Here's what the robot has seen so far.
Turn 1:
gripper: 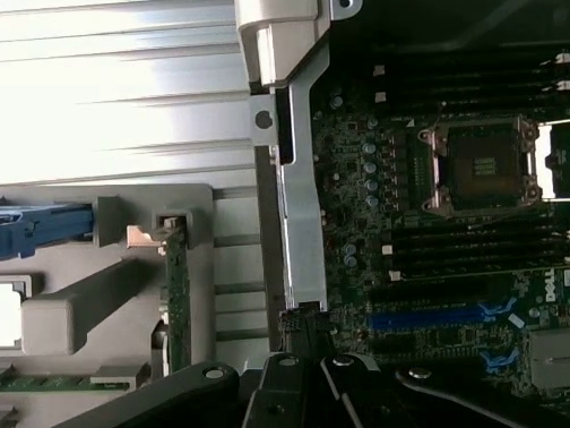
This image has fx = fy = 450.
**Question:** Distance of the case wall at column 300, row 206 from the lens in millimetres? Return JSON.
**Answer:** {"value_mm": 206}

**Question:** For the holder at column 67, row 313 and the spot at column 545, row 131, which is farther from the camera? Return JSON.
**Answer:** {"value": "spot at column 545, row 131"}

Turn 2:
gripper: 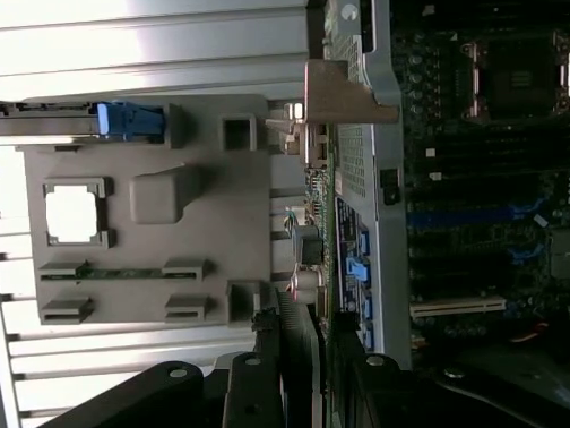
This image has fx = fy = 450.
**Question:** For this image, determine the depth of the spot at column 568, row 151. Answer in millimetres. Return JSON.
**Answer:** {"value_mm": 389}

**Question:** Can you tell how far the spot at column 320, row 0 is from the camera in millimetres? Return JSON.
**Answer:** {"value_mm": 348}

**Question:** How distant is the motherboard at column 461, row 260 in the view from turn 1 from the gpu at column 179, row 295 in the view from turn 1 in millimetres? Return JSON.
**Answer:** {"value_mm": 220}

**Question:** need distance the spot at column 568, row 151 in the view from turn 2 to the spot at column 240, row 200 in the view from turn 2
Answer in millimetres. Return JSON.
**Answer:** {"value_mm": 293}

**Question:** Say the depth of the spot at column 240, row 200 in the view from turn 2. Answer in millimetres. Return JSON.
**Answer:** {"value_mm": 405}

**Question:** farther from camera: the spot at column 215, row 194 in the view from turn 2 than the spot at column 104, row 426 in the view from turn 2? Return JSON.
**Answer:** {"value": true}

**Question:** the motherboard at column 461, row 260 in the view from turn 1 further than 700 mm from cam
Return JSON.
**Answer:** {"value": false}

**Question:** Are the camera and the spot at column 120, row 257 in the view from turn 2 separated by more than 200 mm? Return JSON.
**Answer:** {"value": true}

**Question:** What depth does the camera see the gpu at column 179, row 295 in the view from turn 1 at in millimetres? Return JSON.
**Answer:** {"value_mm": 313}

